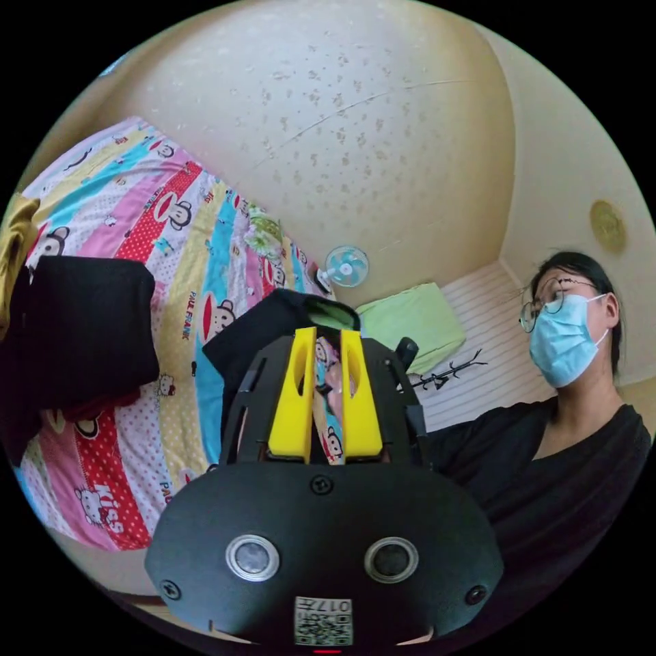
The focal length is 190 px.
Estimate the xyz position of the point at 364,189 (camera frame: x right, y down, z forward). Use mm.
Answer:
(238, -1066, 1182)

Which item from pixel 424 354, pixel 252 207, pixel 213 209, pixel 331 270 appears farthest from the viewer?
pixel 424 354

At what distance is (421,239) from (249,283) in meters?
1.672

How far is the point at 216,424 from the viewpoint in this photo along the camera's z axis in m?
0.443

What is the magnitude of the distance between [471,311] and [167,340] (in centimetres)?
292.3

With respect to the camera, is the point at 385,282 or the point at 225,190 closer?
the point at 225,190

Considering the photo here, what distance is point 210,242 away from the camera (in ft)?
2.269

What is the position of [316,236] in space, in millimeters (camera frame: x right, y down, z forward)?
(-130, -807, 1471)

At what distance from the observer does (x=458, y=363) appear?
214.9 cm

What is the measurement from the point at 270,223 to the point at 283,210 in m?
0.209

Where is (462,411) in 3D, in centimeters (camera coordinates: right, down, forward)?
(167.3, 99.5, 202.2)

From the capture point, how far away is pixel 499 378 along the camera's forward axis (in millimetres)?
1858

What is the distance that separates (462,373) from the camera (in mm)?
2112

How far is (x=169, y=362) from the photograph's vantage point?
0.396 metres

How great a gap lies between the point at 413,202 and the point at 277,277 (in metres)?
1.276

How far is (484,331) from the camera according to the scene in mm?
2058

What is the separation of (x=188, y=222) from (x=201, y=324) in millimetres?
494

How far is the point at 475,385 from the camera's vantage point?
6.584 feet

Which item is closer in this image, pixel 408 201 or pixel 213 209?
pixel 213 209

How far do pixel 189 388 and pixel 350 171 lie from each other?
1499mm

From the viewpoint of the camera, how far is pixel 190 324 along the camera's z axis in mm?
502

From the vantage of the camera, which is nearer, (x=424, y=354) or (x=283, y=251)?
(x=283, y=251)

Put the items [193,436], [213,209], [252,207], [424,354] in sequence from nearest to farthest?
1. [193,436]
2. [213,209]
3. [252,207]
4. [424,354]
